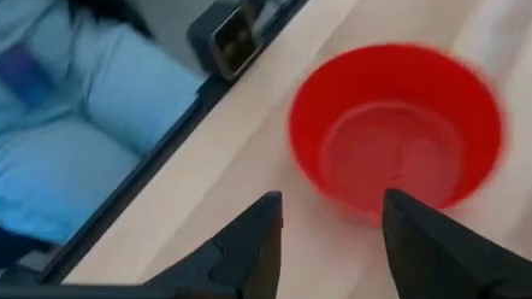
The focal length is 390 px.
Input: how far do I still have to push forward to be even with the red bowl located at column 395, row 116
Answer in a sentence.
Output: The forward distance from the fingertips along the tool axis to the red bowl located at column 395, row 116 is 0.162 m.
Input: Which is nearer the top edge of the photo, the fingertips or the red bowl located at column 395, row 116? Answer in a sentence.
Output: The red bowl located at column 395, row 116 is nearer the top of the photo than the fingertips.
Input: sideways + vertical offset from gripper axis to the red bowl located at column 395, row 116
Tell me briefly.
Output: The gripper should go 0.060 m right and 0.024 m down.
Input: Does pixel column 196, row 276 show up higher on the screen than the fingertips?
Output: No.
